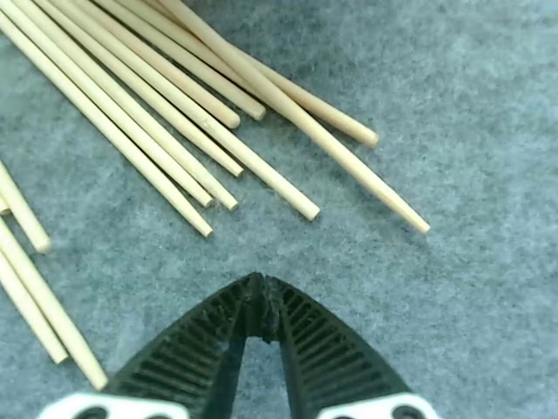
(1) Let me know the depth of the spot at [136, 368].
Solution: About 87 millimetres
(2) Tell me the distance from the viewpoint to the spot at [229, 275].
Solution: About 141 millimetres
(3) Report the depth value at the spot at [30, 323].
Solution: About 139 millimetres
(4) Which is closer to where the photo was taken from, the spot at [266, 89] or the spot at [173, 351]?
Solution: The spot at [173, 351]
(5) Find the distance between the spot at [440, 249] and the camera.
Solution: About 137 millimetres
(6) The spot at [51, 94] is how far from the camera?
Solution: About 159 millimetres
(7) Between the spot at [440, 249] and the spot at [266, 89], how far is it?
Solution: About 84 millimetres
